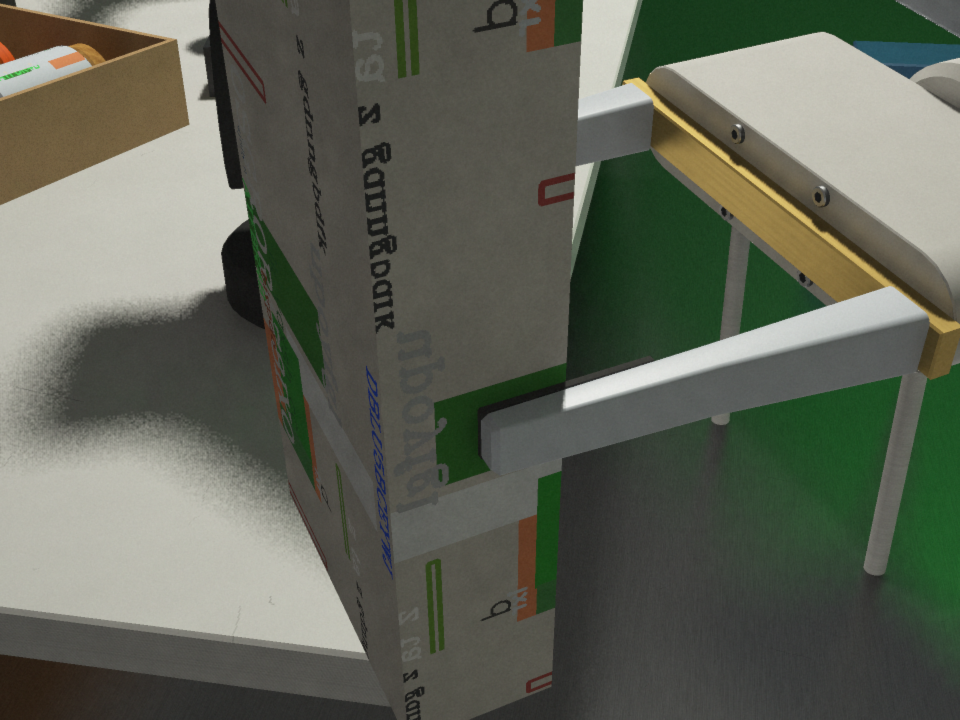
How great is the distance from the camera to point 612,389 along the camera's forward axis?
22.9cm

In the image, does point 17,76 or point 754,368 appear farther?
point 17,76

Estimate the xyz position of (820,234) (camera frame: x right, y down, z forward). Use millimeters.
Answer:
(78, -29, 272)

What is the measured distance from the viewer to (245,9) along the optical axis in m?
0.230

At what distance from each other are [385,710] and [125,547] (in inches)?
34.80

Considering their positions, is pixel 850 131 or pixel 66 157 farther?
pixel 66 157

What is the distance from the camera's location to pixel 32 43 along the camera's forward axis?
1095 millimetres

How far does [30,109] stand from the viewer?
35.18 inches

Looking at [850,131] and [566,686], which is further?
[566,686]

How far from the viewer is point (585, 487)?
1.732 m

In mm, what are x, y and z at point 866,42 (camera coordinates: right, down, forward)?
(833, -685, 2563)

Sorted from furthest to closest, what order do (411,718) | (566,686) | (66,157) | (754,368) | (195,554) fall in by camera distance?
(566,686)
(66,157)
(195,554)
(411,718)
(754,368)

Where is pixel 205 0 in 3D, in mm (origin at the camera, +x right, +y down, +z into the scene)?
(-321, -421, 1392)

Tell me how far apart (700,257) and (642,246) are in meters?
0.121

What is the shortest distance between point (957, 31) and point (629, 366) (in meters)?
0.246

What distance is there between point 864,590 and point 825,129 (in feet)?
4.459

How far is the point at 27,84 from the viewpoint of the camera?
947 millimetres

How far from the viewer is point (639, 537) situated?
64.37 inches

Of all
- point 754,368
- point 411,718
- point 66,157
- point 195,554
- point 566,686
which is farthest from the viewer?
point 566,686

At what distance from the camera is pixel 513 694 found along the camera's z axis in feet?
0.944

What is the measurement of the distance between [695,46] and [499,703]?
3.491 meters

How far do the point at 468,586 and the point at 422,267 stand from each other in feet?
0.279

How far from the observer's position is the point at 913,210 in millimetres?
263
